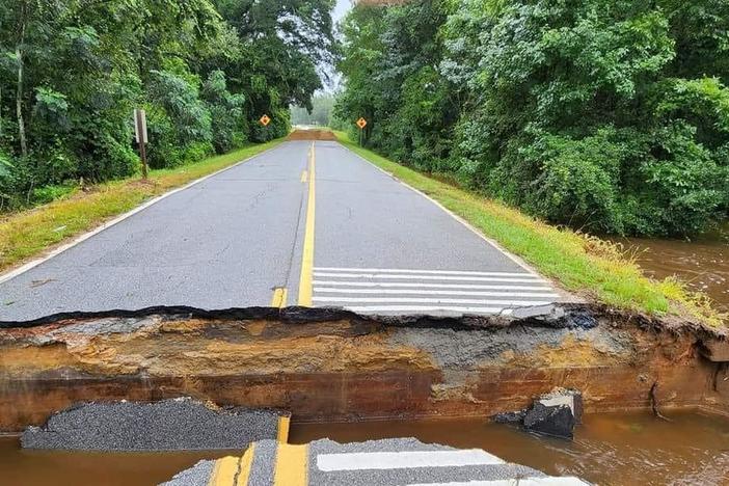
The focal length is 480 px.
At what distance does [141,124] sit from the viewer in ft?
39.6

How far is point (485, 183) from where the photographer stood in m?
16.0

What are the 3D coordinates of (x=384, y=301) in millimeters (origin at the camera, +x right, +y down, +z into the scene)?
(209, 605, 4957)

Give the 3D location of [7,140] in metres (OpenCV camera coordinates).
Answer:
(-8.38, -2.40, 11.30)

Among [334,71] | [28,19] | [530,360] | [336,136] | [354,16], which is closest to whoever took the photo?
[530,360]

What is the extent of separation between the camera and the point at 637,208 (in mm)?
11320

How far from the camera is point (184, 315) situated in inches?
173

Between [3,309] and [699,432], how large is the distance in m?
6.47

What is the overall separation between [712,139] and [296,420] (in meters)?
12.4

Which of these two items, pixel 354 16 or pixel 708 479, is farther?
pixel 354 16

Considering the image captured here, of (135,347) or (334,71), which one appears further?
(334,71)

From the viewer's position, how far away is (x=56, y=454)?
3.60 metres

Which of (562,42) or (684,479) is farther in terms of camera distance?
(562,42)

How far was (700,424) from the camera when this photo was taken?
4.62 metres

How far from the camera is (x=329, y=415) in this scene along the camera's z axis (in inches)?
171

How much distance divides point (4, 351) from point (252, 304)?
2.02 metres

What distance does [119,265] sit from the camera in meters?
5.78

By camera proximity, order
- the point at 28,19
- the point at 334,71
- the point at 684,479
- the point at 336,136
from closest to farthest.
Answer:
the point at 684,479 < the point at 28,19 < the point at 334,71 < the point at 336,136

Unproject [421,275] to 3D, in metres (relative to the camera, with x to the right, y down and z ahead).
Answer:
(0.69, 0.40, 5.90)

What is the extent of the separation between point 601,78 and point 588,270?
21.8 feet

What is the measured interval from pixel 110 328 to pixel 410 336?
2.69 m

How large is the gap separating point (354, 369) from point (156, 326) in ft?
5.95

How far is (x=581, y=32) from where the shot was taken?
35.5 feet
